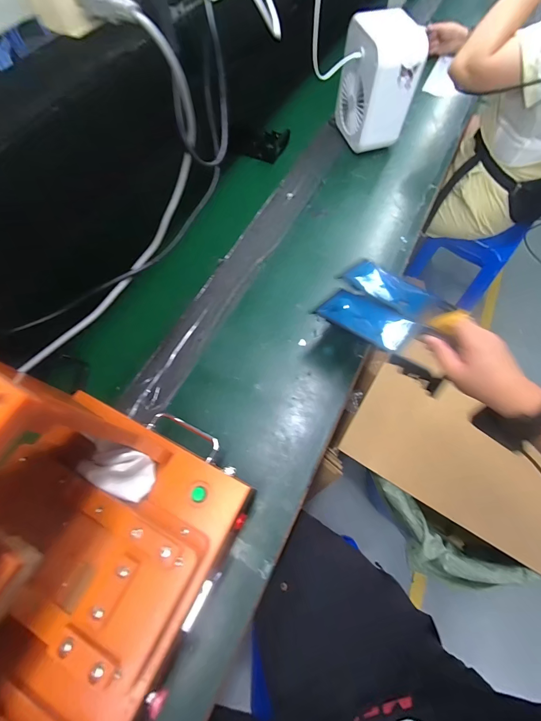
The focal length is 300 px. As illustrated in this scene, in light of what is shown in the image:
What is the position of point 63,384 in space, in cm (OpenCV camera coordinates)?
(-34.8, 4.1, 51.8)

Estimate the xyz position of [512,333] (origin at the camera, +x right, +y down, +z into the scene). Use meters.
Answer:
(1.344, -0.153, 1.647)

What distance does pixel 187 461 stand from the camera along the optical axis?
365mm

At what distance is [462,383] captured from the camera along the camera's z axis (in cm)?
39.5

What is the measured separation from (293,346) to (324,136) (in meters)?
0.65

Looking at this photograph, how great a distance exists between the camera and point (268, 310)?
579 millimetres

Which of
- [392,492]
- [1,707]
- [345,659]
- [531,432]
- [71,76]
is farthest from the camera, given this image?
[71,76]

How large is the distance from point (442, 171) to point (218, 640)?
3.422 ft

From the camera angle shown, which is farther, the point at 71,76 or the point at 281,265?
the point at 71,76

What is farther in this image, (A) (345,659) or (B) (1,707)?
(A) (345,659)

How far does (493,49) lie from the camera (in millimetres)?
646

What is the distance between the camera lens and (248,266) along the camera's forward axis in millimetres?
623

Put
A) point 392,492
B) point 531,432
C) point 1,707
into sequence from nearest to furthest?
point 1,707, point 531,432, point 392,492

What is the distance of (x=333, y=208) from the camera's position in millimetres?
698

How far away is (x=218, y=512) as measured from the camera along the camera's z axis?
342 millimetres

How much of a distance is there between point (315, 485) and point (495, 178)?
1.02 meters

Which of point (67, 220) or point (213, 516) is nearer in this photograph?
point (213, 516)

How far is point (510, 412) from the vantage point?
0.37m

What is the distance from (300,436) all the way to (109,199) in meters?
0.88

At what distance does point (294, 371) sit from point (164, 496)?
286 millimetres

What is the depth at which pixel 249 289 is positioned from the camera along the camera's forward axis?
0.60m

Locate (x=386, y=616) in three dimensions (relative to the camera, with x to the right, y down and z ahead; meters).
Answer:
(0.168, 0.368, 0.433)

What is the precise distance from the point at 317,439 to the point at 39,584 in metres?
0.36
